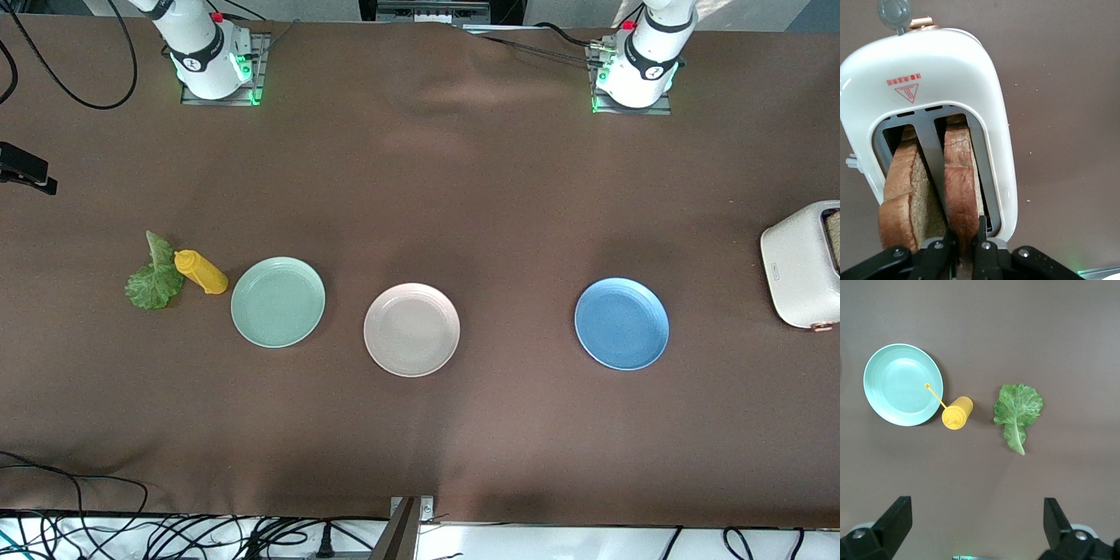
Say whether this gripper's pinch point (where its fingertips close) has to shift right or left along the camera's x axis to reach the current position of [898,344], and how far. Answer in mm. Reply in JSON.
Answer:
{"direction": "left", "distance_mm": 190}

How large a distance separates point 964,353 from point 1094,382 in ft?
1.058

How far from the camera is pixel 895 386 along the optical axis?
22.83 inches

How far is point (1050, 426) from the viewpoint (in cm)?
56.1

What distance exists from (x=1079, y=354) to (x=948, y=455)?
0.416m

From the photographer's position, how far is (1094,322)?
0.494 meters

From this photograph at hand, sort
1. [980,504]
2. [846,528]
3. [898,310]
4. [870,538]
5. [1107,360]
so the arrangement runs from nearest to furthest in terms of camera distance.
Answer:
[870,538], [1107,360], [898,310], [980,504], [846,528]

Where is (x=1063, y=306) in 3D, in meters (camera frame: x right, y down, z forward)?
(0.189, -0.256, 0.495)

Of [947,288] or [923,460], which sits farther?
[923,460]

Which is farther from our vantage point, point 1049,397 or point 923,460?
point 923,460

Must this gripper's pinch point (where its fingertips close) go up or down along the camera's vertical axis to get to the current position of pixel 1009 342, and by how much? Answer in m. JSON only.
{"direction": "up", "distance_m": 0.242}

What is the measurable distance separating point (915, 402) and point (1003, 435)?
0.239m

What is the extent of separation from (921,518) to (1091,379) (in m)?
0.601

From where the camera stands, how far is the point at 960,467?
2.020 ft

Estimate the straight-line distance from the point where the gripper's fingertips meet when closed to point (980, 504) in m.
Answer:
0.505

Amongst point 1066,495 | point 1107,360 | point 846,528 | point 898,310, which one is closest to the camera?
point 1107,360

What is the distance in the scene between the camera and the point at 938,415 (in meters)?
0.590

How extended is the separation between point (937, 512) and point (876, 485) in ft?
0.630

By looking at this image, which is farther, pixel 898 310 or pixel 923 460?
pixel 923 460

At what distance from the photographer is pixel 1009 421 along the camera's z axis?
0.549 metres

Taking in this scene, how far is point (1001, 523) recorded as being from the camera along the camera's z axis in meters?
0.641

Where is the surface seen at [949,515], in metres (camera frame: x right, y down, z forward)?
(-0.089, 0.276, 0.656)

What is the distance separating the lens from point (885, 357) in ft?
1.832

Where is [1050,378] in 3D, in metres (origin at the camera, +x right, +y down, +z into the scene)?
(0.171, -0.099, 0.534)

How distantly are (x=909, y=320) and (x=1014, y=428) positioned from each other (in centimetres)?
36.1

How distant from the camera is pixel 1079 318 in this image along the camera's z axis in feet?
1.627

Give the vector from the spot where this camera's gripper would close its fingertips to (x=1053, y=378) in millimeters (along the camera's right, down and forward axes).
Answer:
(178, -161, 369)
